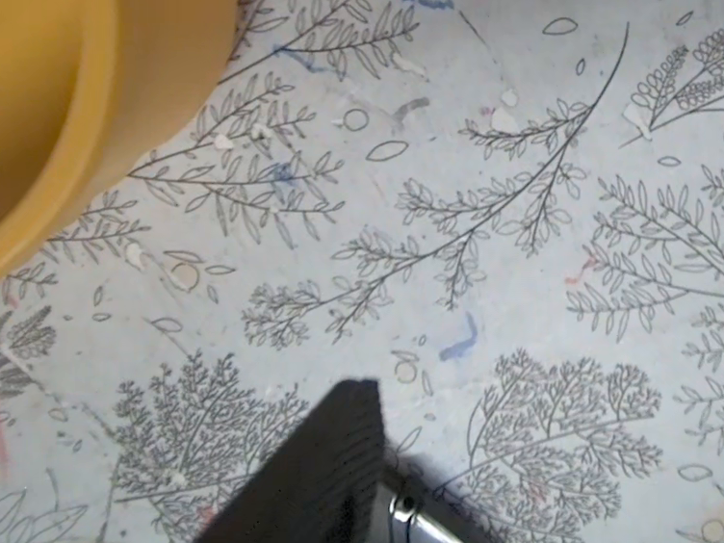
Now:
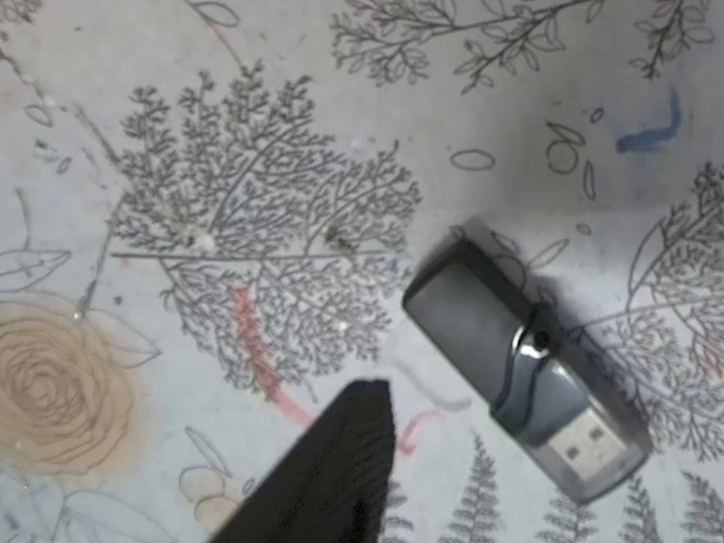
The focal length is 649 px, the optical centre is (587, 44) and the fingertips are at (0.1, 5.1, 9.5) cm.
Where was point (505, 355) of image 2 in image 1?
[387, 519]
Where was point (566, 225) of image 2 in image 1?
[418, 417]
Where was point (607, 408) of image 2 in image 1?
[465, 542]
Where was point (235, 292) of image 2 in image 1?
[203, 510]
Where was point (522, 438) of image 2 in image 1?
out of view
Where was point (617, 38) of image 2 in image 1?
[425, 288]
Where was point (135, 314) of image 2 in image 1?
[136, 541]
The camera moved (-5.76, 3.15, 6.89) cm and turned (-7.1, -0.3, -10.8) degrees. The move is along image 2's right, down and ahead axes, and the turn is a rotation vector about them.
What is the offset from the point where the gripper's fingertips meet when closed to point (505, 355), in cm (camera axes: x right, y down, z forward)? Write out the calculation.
In image 1: (387, 519)
Lens distortion: small
Without the rotation = (387, 519) rotated by (7.1, 0.3, 10.8) degrees = (333, 364)
Parallax in x = 333 - 505 = -172 px
Pixels from centre = 333 - 587 = -254 px
Depth = (focal length * move right - pixels from centre * move ahead) / parallax = (649 * (-5.76) - (-254) * 6.89) / (-172) = (-3738.24 - (-1750.06)) / (-172) = -1988.18 / (-172) = 11.6 cm
Right of the camera ≈ -1.5 cm
Down from the camera ≈ 5.2 cm
From the fingertips = (right, down, depth) - fingertips = (-1.5, 5.2, 11.6) - (0.1, 5.1, 9.5) = (-1.6, 0.1, 2.1) cm
If I closed now, would that point be between the fingertips? no
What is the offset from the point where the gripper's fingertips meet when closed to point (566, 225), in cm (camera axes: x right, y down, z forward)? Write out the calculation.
In image 1: (418, 417)
Lens distortion: small
Without the rotation = (418, 417) rotated by (7.1, 0.3, 10.8) degrees = (375, 282)
Parallax in x = 375 - 566 = -191 px
Pixels from centre = 375 - 587 = -212 px
Depth = (focal length * move right - pixels from centre * move ahead) / parallax = (649 * (-5.76) - (-212) * 6.89) / (-191) = (-3738.24 - (-1460.68)) / (-191) = -2277.56 / (-191) = 11.9 cm
Right of the camera ≈ -0.4 cm
Down from the camera ≈ 3.1 cm
From the fingertips = (right, down, depth) - fingertips = (-0.4, 3.1, 11.9) - (0.1, 5.1, 9.5) = (-0.5, -2.0, 2.4) cm
If I closed now, would that point be between the fingertips? no
